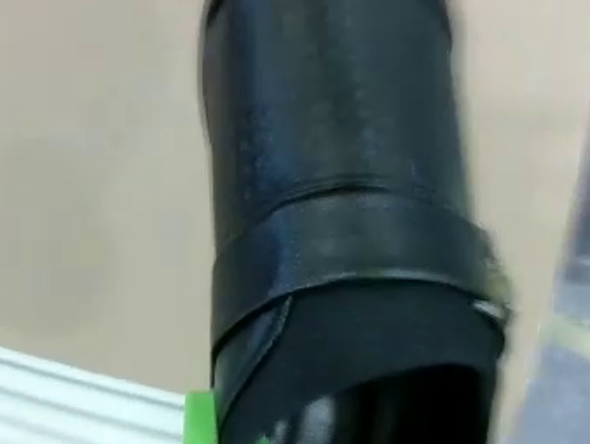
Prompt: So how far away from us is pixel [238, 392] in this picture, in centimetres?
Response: Somewhere near 11.9 centimetres.

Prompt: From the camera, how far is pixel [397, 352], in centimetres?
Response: Maybe 11.4 centimetres.

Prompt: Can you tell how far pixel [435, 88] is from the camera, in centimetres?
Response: The camera is 15.0 centimetres from pixel [435, 88].

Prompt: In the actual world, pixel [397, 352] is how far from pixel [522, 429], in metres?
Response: ~1.380 metres

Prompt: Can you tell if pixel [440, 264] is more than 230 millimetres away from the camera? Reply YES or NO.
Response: NO

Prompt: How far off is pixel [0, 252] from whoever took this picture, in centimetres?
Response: I'd say 38.0 centimetres.

